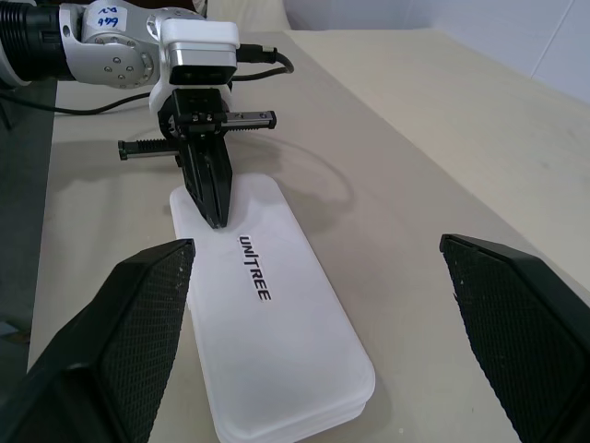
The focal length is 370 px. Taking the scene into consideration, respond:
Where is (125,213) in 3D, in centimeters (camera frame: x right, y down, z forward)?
(-14.0, -0.6, 30.6)

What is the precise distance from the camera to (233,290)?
243mm

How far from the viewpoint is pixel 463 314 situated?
92 millimetres

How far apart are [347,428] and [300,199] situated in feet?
0.636

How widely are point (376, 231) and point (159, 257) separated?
10.18 inches

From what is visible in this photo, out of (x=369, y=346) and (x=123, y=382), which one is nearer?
(x=123, y=382)

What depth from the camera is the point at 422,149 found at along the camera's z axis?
45.2cm

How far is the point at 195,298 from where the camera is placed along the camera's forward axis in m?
0.235

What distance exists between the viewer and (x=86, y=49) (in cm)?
27.4

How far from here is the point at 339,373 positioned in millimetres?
217

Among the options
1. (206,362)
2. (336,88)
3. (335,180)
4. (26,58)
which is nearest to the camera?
(206,362)

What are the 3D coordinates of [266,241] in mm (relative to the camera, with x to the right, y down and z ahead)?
(-18, 15, 277)

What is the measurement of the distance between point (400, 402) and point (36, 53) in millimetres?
356

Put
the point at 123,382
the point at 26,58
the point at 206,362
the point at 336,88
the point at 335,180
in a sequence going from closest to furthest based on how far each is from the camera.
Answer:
the point at 123,382 < the point at 206,362 < the point at 26,58 < the point at 335,180 < the point at 336,88

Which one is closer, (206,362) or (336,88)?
(206,362)

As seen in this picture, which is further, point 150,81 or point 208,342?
point 150,81

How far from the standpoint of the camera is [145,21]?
0.917 ft

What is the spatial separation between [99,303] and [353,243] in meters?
0.254

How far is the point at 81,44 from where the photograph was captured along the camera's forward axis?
272 millimetres

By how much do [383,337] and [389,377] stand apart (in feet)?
0.087

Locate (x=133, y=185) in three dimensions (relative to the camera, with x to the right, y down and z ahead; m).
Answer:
(-0.145, -0.033, 0.333)

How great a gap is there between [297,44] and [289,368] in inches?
25.81

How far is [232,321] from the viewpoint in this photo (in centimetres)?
22.8
